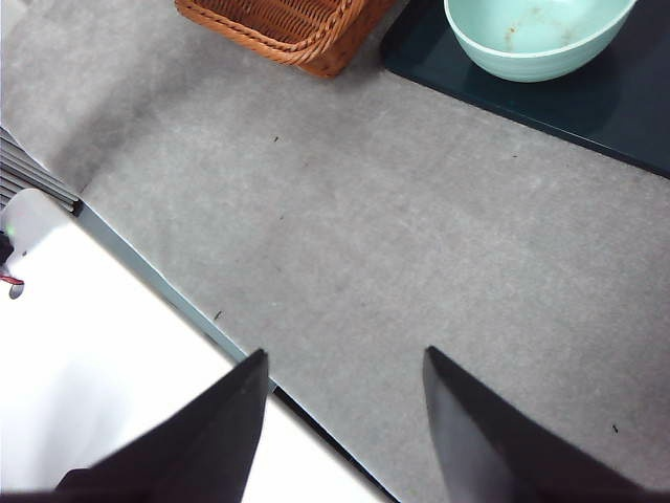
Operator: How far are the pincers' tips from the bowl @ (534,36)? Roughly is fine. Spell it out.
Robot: Thirty-three centimetres.
